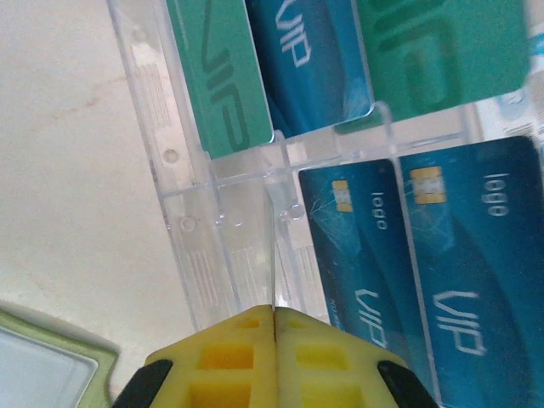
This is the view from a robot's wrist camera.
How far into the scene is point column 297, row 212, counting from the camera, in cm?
Approximately 18.1 centimetres.
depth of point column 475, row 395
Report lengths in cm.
About 10.3 centimetres.
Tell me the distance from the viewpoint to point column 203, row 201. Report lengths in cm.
Estimated at 17.6 centimetres.
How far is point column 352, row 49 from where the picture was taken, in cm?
The camera is 9.5 centimetres from point column 352, row 49.
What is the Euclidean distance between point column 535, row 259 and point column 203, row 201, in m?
It comes to 0.139 metres.
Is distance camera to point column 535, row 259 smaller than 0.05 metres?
nope
